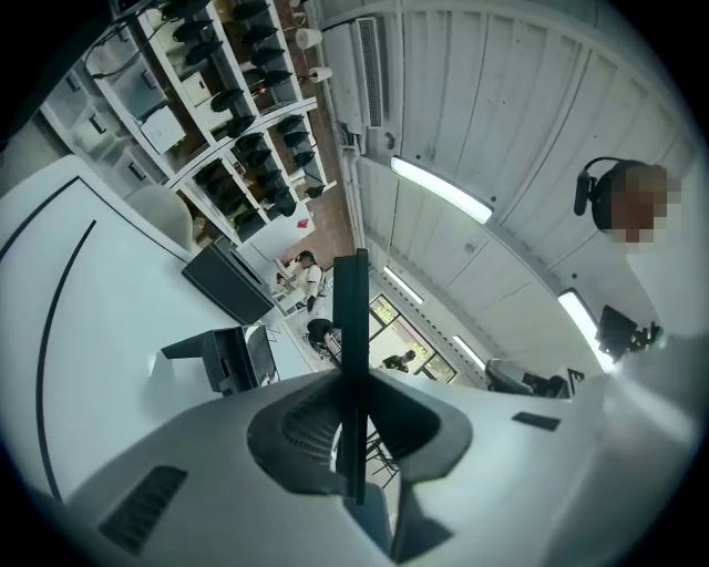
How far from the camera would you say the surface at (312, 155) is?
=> That's 1.42 m.
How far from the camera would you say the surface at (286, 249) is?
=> That's 2.17 m.
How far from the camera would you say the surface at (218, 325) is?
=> That's 0.27 m.
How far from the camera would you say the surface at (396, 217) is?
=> That's 2.78 m.
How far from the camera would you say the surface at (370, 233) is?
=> That's 3.75 m.
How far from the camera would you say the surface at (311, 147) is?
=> That's 1.37 m.
